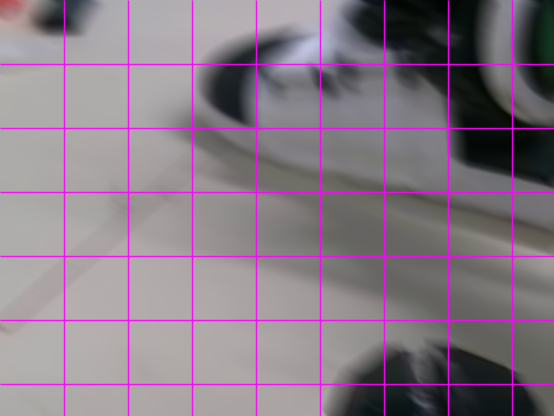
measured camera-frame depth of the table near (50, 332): 30.7 cm
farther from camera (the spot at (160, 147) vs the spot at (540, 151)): the spot at (160, 147)
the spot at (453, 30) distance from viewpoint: 32.1 cm
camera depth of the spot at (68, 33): 60.6 cm
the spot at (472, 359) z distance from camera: 8.0 cm
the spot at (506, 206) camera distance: 34.6 cm
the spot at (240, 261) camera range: 33.6 cm
